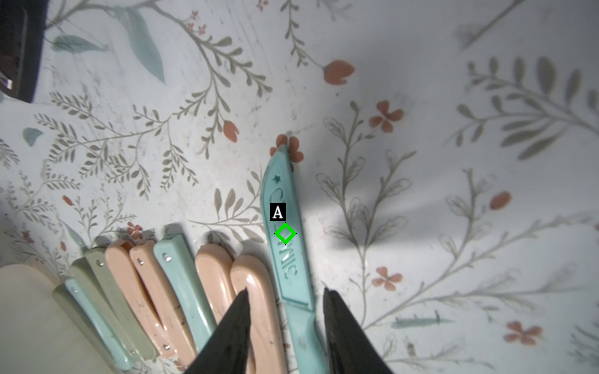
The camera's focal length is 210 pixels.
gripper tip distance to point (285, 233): 3.1cm.
